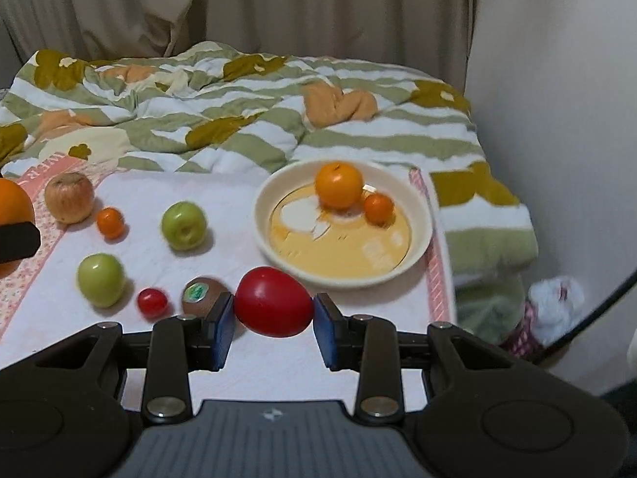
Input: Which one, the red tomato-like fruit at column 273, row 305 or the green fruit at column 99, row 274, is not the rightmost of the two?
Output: the green fruit
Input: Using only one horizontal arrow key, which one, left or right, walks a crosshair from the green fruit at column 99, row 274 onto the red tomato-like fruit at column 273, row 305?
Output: right
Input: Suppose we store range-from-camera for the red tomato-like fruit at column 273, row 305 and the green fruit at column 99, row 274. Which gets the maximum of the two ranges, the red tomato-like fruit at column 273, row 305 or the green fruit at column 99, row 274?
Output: the green fruit
